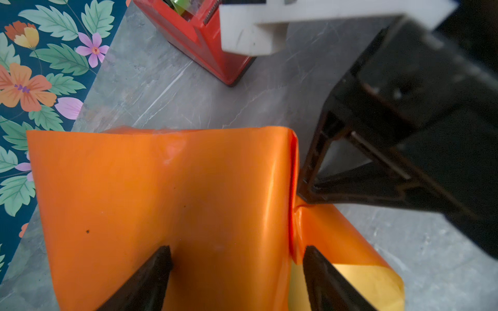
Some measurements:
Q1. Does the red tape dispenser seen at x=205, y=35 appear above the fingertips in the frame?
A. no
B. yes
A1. B

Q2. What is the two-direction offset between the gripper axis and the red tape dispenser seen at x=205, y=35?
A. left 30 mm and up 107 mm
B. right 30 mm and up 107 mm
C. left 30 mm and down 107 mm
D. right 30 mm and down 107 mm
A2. A

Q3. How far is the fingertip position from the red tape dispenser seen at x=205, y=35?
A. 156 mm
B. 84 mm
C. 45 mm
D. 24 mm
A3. A

